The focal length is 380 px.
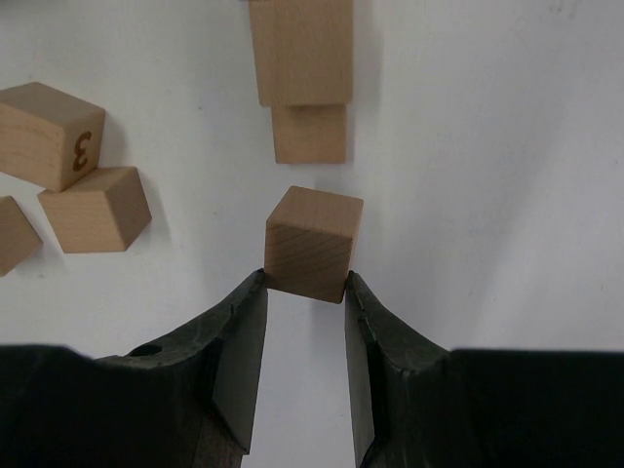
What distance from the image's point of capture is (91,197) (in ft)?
0.510

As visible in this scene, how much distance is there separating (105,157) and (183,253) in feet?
0.196

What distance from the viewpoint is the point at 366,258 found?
20.2 centimetres

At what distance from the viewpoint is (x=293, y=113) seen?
15.0 centimetres

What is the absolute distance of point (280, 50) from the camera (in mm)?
112

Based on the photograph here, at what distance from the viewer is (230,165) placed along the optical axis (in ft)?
0.583

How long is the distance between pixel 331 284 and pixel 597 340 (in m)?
0.190

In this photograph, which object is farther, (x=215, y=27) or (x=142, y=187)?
(x=142, y=187)

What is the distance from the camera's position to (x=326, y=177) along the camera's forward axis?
180 mm

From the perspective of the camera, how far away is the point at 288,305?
220 mm

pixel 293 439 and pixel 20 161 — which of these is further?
pixel 293 439

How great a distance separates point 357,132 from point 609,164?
0.116 metres

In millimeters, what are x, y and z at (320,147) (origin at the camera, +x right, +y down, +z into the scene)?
(0, -35, 158)

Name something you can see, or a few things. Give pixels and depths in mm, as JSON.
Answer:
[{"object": "tower", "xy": [300, 58], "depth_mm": 113}, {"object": "block", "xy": [312, 244], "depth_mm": 131}]

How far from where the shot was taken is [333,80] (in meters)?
0.117

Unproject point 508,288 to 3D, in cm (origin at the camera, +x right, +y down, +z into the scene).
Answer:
(10.3, 3.1, 20.9)

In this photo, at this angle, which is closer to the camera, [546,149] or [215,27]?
[215,27]

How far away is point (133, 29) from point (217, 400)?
0.473 feet
